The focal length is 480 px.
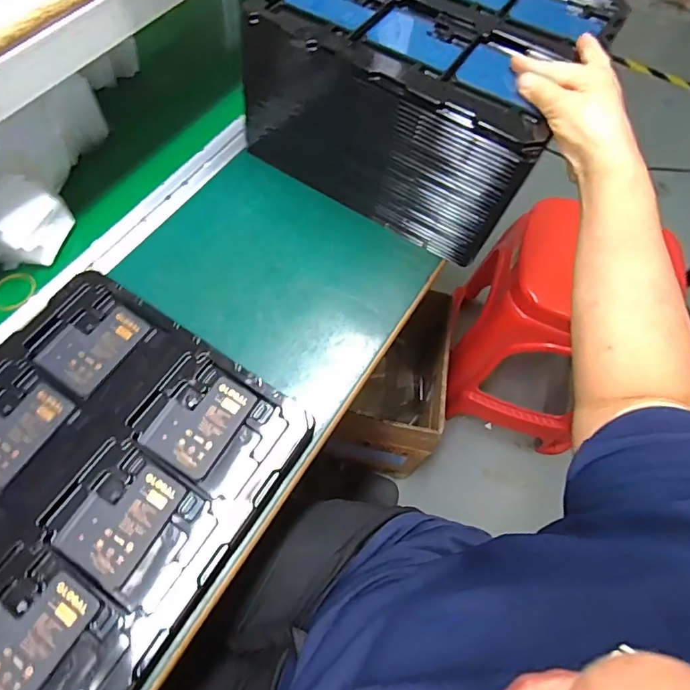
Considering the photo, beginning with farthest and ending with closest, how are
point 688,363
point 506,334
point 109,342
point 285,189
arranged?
point 506,334
point 285,189
point 109,342
point 688,363

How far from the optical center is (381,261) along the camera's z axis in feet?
1.84

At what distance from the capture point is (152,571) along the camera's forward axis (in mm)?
365

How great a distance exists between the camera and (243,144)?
0.60 meters

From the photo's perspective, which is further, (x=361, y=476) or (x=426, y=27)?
(x=361, y=476)

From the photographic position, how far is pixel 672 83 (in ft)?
6.65

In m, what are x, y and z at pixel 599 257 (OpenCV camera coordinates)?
(0.208, -0.072, 0.416)

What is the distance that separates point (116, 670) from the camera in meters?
0.33

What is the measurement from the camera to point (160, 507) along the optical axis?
0.38 metres

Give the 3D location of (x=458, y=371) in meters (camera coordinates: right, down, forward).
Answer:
(0.270, 0.063, 1.188)

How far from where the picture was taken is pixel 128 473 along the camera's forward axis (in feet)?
1.28

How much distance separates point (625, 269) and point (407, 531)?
330 mm

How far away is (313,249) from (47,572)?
0.40 meters

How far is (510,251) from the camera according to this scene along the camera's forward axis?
3.215 feet

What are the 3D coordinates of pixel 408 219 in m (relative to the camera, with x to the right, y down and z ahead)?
(0.070, -0.145, 0.555)

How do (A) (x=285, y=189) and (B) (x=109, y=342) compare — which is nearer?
(B) (x=109, y=342)

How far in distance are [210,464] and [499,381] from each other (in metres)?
1.12

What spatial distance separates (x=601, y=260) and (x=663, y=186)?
6.058 feet

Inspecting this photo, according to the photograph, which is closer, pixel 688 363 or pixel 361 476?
pixel 688 363

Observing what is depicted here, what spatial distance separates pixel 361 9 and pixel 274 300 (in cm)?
31.3

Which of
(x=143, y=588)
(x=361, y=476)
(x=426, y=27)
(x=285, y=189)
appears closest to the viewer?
(x=143, y=588)

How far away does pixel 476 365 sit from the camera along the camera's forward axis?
1128 mm

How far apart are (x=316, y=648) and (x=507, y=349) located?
76.9 cm
